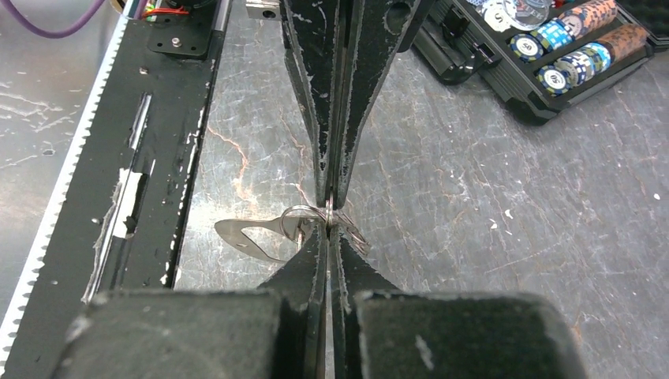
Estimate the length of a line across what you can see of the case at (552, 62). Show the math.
Actual span ≈ 27.0 cm
Opposite edges: (427, 62), (644, 62)
Span in pixels = 644 − 427 = 217 px
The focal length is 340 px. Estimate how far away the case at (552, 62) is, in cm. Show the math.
Depth = focal length × actual span ÷ span in pixels = 340 × 27.0 ÷ 217 = 42.3 cm
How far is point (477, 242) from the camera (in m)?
0.369
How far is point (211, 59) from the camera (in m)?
0.420
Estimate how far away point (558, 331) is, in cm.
3.2
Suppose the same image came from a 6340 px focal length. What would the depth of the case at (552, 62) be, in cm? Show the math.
Depth = focal length × actual span ÷ span in pixels = 6340 × 27.0 ÷ 217 = 788.8 cm
